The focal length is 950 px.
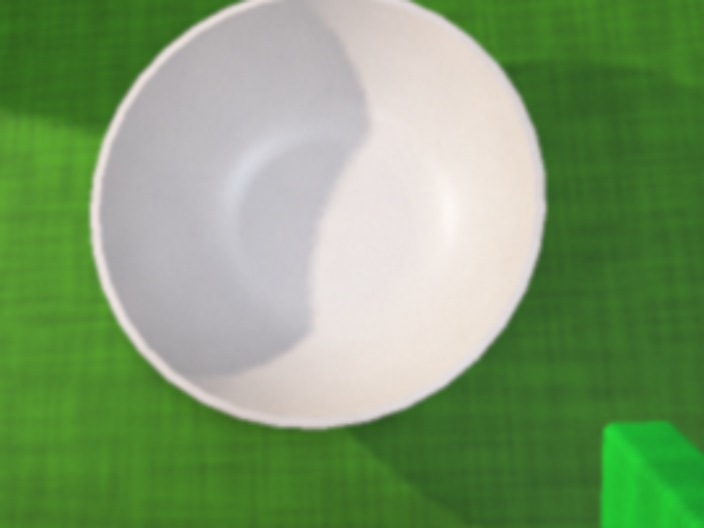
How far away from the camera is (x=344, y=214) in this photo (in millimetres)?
368

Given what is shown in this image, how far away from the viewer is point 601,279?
357 mm

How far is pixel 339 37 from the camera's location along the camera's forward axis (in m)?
0.358

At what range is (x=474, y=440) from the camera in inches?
13.75

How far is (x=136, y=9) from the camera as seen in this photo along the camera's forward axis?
1.316ft

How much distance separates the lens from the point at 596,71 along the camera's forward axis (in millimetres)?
374
